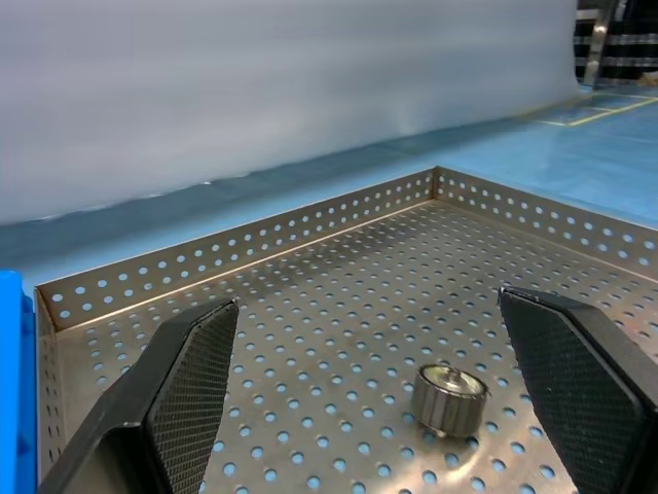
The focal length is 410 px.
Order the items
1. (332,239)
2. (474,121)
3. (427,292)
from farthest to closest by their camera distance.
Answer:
(474,121)
(332,239)
(427,292)

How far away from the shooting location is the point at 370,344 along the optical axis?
266mm

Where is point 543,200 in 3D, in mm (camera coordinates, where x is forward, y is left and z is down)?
(376, -198, -47)

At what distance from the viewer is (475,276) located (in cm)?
32.9

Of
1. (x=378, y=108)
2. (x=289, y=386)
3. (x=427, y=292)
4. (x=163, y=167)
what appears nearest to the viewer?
(x=289, y=386)

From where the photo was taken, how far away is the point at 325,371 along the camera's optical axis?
9.74 inches

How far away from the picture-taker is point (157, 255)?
32.5 cm

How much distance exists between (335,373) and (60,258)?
305 mm

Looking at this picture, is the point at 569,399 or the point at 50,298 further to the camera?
the point at 50,298

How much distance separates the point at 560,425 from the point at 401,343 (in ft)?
0.62

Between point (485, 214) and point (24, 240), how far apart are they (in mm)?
482

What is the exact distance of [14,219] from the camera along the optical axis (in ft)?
1.43

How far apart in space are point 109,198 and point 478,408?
1.536 feet

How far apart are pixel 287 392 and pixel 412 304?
0.12 metres

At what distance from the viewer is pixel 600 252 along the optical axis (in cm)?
34.6

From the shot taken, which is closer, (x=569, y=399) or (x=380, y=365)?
(x=569, y=399)

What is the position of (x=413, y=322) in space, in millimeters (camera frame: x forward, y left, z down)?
(284, -58, 51)

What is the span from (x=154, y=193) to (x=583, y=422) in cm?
53.0

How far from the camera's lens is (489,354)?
9.95 inches

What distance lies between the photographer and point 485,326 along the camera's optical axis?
0.28 meters

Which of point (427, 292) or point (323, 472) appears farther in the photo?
point (427, 292)

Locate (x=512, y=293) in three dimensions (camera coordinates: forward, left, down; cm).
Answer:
(9.6, -4.3, 1.0)

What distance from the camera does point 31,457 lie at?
15.0 centimetres
